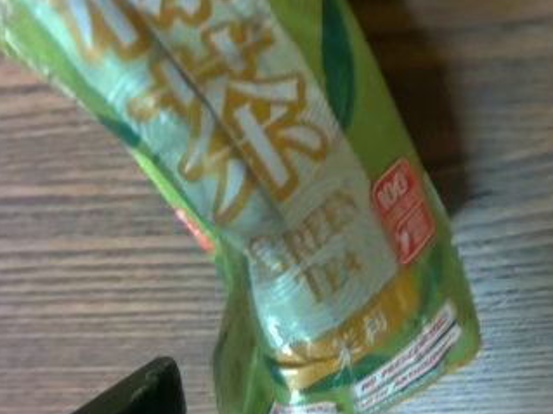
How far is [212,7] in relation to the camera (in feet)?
0.26

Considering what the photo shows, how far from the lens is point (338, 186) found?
0.09 meters

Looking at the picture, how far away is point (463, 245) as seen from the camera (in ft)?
0.44

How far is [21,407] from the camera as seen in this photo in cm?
19.8

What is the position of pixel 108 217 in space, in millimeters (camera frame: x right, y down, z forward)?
(-42, 2, 153)

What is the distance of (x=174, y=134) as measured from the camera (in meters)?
0.08

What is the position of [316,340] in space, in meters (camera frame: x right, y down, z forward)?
(0.007, 0.022, 0.094)

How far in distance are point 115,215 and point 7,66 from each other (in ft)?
0.14

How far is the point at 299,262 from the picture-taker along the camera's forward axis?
9.0 centimetres

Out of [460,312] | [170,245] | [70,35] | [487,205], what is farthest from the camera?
[170,245]

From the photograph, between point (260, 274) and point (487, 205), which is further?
point (487, 205)

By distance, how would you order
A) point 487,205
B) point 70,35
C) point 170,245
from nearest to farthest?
point 70,35
point 487,205
point 170,245

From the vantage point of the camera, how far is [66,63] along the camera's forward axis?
0.08 m

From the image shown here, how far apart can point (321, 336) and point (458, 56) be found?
64 millimetres

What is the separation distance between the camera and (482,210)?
0.13 metres

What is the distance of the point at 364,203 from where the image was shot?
0.300 ft

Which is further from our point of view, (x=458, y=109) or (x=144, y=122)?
(x=458, y=109)

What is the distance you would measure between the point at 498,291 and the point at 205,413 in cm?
9.9

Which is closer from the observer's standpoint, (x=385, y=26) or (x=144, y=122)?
(x=144, y=122)

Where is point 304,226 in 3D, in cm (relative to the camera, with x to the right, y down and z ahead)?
(0.5, 0.3, 8.9)

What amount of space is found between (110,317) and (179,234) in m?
0.04
